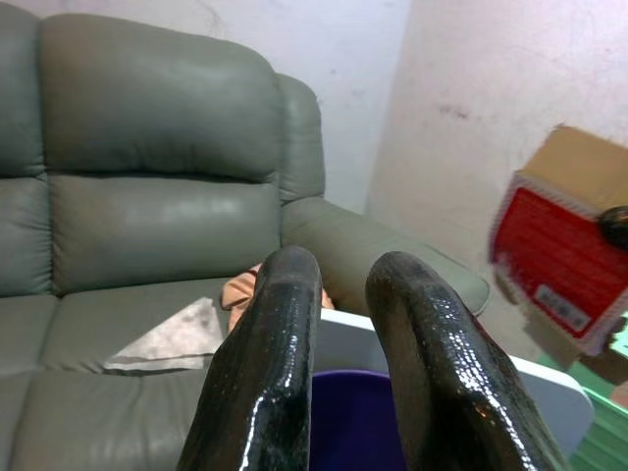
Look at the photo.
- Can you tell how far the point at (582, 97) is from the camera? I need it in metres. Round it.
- The camera is 0.92 metres from the point at (582, 97).
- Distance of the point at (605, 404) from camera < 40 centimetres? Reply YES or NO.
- NO.
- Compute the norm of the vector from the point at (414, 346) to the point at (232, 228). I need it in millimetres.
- Roughly 924 millimetres in a straight line.
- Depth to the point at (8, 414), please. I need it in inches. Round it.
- I'd estimate 20 inches.
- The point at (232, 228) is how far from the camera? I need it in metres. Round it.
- Depth: 0.96 metres.
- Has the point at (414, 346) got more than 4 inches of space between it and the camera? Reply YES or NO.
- NO.
